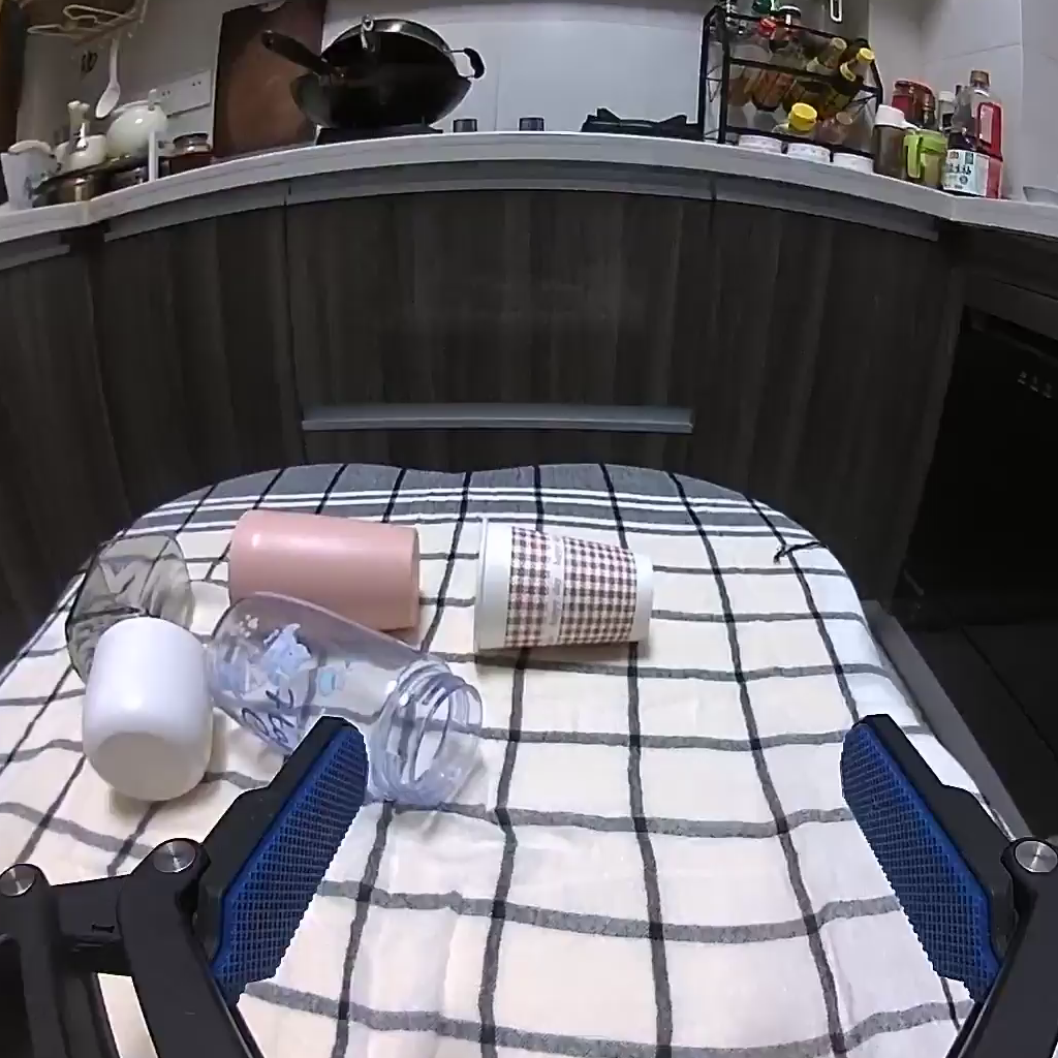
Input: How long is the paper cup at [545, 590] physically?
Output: Approximately 9 cm
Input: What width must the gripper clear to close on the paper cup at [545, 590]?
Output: Approximately 6 cm
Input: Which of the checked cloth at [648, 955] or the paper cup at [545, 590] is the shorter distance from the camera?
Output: The checked cloth
